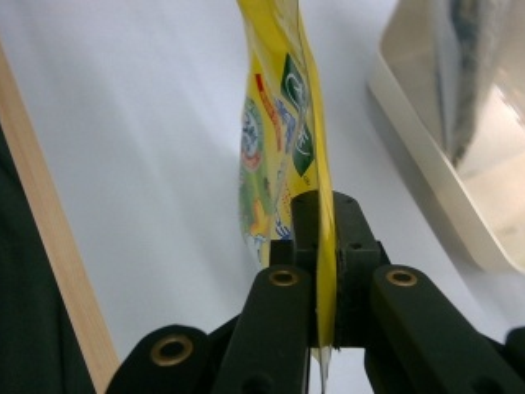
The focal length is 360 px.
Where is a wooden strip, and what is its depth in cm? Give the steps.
Position in the image: (41, 214)
Endpoints: (26, 198), (54, 188)
Size in the image = √((54 − 26)² + (198 − 188)²) = 30 px
Real size ≈ 2.3 cm
Depth = focal length × real size ÷ size in the image = 360 × 2.3 ÷ 30 = 27.6 cm
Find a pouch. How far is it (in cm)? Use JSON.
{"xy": [279, 123], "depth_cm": 13.5}
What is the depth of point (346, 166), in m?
0.312
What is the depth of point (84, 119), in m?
0.300
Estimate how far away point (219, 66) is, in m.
0.329
